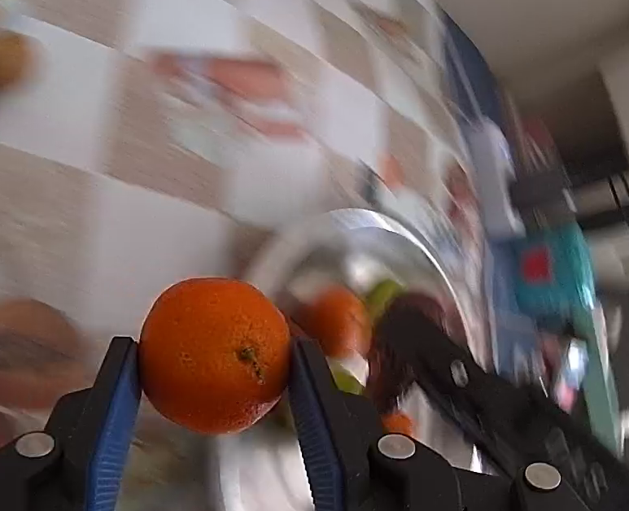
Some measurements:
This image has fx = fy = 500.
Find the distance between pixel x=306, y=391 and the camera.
104 mm, roughly.
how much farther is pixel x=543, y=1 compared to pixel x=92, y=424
Just about 477 mm.
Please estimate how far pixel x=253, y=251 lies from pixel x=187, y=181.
48 mm or so.
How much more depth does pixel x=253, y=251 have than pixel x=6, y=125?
I'd say 86 mm.
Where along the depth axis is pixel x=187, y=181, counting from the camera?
Pixel x=187, y=181 sits about 217 mm away.
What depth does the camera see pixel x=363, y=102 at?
It's 335 mm away.
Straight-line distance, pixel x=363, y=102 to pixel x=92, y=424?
Close to 299 mm.
